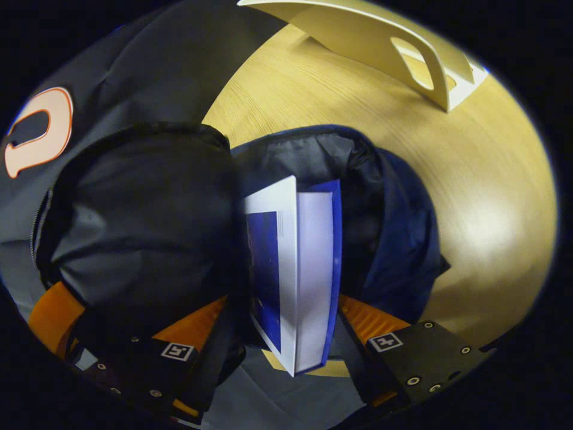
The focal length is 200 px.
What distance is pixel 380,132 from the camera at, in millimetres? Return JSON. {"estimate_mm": 187}
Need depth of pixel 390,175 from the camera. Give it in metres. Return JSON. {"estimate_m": 0.156}
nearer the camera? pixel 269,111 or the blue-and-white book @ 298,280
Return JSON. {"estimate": "blue-and-white book @ 298,280"}
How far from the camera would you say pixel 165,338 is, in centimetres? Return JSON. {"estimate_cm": 6.1}
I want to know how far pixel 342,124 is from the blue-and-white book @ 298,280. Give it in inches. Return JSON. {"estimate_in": 8.9}
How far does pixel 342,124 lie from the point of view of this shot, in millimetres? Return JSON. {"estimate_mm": 218}
